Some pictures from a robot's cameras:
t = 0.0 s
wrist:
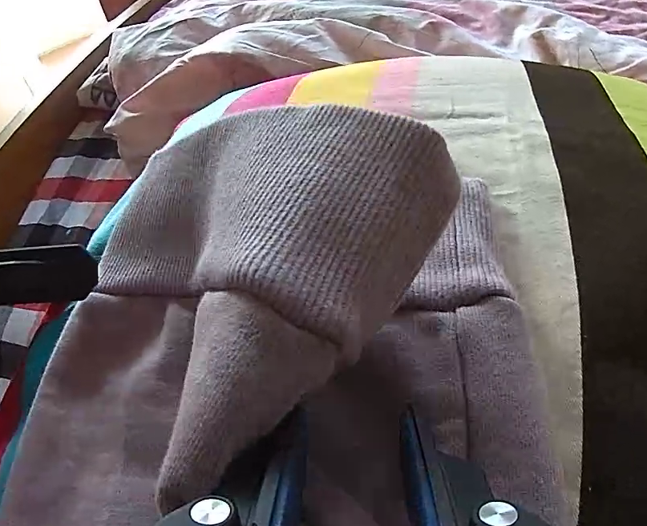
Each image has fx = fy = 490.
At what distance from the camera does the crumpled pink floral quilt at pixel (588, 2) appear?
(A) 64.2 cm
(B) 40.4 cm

A

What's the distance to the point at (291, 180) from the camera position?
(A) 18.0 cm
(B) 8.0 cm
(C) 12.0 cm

C

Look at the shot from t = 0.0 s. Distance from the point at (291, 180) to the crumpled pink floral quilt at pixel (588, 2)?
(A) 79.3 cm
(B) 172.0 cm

A

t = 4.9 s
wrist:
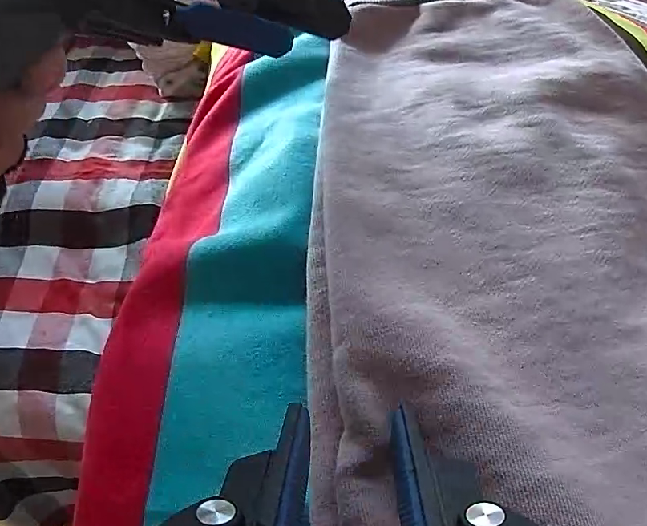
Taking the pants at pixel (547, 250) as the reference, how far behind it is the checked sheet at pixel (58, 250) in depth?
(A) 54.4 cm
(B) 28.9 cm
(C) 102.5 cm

B

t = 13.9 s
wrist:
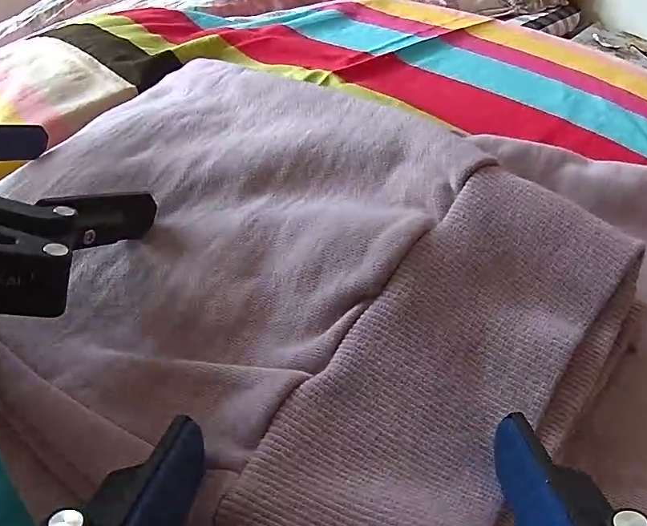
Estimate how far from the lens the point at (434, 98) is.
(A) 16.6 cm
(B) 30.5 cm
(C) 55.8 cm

B

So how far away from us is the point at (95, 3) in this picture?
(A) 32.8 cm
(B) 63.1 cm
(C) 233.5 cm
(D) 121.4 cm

D

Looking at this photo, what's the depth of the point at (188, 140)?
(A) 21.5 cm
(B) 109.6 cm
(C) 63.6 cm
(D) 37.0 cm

A

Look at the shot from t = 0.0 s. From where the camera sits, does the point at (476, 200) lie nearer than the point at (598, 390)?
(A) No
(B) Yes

A

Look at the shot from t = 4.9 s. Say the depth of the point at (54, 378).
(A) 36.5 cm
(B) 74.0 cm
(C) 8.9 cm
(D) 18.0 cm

A

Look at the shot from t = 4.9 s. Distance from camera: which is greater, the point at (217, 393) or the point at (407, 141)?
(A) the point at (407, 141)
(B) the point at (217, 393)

A

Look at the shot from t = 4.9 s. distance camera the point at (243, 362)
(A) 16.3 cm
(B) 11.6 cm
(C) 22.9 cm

A

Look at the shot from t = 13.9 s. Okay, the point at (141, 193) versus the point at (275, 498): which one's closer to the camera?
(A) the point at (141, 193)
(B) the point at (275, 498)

B

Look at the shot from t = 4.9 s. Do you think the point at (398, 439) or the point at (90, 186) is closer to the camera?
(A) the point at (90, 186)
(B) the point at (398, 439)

B

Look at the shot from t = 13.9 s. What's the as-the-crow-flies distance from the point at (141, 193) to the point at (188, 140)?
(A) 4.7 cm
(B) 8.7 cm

A

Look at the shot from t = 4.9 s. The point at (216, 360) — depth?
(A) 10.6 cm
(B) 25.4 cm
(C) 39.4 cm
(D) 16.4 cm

D

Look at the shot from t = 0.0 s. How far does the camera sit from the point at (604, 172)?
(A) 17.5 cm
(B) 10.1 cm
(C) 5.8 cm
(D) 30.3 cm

A

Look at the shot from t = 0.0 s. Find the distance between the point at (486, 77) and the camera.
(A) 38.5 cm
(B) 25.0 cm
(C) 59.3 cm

B

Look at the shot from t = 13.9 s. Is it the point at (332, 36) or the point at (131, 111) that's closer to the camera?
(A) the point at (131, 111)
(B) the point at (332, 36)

A

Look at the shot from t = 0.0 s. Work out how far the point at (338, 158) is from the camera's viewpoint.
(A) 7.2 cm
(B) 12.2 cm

B

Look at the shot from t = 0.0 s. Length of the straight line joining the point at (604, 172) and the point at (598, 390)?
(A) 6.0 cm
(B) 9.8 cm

B

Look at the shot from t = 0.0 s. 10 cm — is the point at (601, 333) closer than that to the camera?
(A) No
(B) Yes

A

